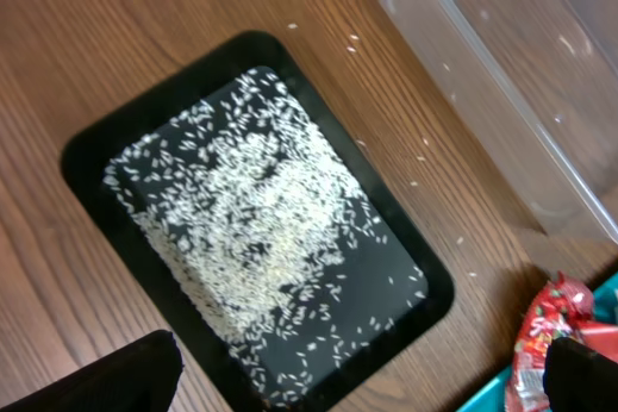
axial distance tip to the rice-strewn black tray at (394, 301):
0.193 m
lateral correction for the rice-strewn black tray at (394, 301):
right
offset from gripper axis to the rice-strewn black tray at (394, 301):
right: 0.027 m, then down: 0.139 m
